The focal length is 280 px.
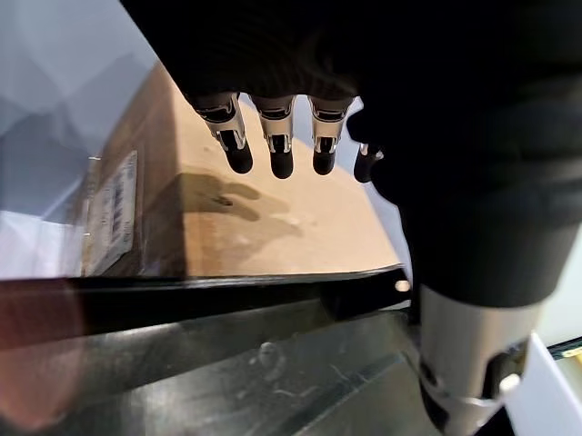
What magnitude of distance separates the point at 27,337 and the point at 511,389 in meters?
0.132

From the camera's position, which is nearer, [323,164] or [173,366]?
[173,366]

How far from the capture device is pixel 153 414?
97mm

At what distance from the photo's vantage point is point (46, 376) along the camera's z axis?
8.3 centimetres

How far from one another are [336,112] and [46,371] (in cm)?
14.2

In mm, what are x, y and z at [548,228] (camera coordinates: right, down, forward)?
(45, -1, 51)

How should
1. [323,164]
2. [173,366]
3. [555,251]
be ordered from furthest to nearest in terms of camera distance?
[323,164], [173,366], [555,251]

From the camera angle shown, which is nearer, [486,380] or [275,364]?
[486,380]

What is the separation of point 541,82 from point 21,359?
134 millimetres

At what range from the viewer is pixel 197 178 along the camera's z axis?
0.180m

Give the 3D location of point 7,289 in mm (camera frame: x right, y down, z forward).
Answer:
(-79, 15, 77)

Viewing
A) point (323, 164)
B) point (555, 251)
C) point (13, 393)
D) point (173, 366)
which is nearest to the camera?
point (555, 251)

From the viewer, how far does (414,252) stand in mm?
68

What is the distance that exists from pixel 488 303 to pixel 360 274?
0.101m

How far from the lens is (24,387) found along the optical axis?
0.079 metres

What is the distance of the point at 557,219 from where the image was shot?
50mm

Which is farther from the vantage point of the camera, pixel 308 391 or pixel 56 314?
pixel 308 391

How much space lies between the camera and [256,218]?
0.201 meters

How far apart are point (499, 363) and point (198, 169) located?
0.582 ft

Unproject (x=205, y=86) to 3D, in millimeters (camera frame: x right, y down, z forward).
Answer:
(-26, -43, 82)

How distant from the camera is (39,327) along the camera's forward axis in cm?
8.3

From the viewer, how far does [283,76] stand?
0.075 m
